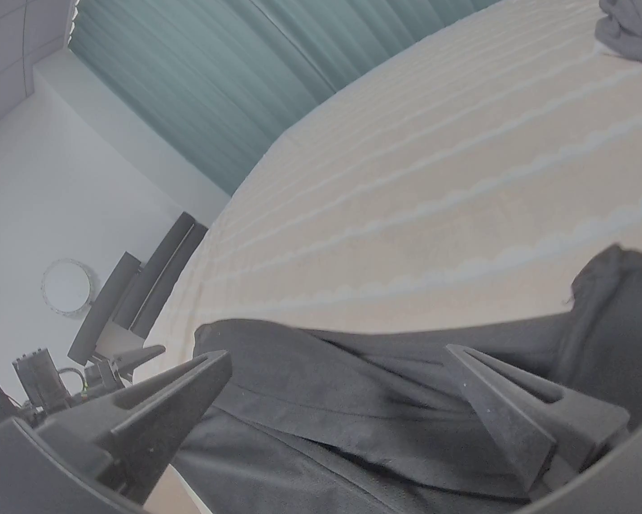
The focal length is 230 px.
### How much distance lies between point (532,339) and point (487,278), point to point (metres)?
0.051 m.

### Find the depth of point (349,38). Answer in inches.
39.3 in.

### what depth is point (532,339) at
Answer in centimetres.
9.1 cm.

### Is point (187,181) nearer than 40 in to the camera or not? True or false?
False.

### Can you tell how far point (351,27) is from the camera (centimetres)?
94.0 cm.

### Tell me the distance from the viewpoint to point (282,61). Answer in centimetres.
118.8 cm.

